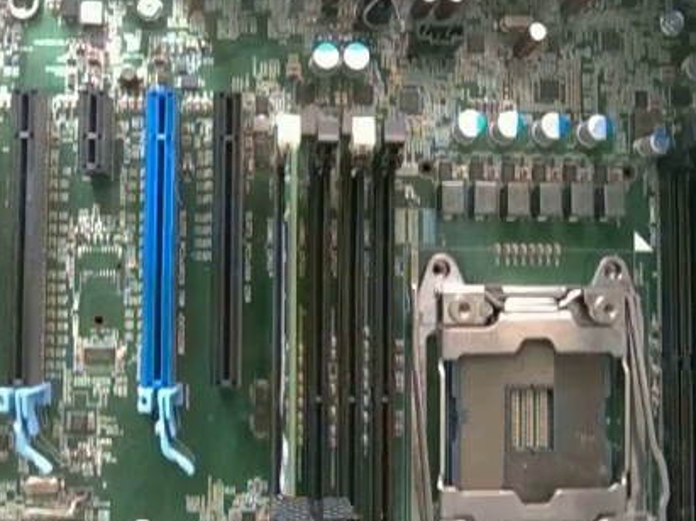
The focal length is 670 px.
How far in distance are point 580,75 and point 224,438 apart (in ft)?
0.54

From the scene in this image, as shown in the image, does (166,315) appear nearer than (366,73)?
Yes

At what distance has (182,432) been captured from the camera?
8.02 inches

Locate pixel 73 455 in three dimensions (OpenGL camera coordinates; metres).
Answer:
(-0.085, -0.061, -0.198)

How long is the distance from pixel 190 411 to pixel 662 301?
157 millimetres

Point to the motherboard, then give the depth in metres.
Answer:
[116,281], 0.203 metres

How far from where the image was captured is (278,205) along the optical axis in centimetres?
21.0

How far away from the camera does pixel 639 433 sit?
0.22m

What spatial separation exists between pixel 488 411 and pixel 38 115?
167 millimetres

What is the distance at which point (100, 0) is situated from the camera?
0.681 feet

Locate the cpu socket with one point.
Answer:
[532,423]

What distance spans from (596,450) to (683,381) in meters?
0.04

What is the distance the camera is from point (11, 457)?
196mm

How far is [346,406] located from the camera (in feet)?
0.68

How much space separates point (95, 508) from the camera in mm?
198

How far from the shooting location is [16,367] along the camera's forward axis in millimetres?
190

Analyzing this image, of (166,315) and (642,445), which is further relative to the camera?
(642,445)

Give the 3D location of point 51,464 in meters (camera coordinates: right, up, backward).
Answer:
(-0.092, -0.063, -0.197)
